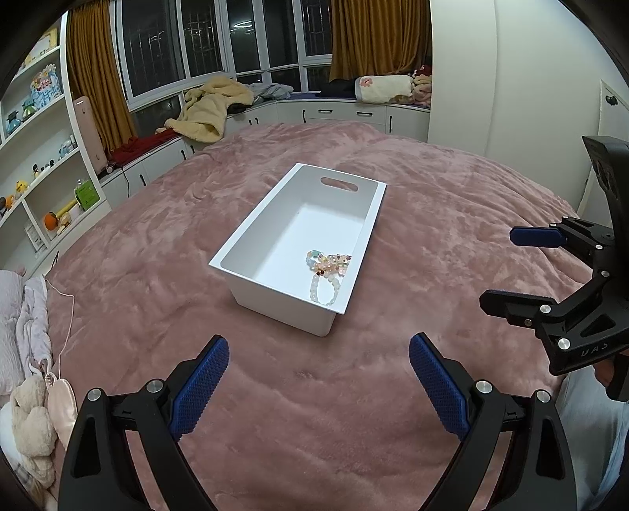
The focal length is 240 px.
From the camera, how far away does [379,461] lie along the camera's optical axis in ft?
0.734

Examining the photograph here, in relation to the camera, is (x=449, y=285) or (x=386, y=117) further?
(x=386, y=117)

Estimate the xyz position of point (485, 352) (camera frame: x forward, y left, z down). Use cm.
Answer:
(29.2, -26.1, 12.5)

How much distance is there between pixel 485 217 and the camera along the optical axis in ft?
1.635

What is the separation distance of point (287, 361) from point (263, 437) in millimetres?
114

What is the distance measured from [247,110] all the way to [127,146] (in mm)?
1040

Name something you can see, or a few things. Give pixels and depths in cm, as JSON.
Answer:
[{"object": "pink blanket", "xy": [314, 412], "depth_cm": 27.3}, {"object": "white plastic bin", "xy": [244, 244], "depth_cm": 34.7}]

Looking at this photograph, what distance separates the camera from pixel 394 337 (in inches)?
13.17

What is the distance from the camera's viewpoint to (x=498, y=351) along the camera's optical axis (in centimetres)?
28.4

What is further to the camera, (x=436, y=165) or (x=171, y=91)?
(x=171, y=91)

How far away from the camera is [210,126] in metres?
1.403

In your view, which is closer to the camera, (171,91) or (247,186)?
(247,186)

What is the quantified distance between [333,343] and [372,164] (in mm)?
562

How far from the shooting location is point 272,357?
319 millimetres

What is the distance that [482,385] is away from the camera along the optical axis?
0.068 m

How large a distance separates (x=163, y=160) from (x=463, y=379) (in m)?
1.762

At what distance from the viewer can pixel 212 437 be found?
240mm

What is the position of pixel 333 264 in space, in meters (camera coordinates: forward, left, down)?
(0.424, -0.028, -0.011)
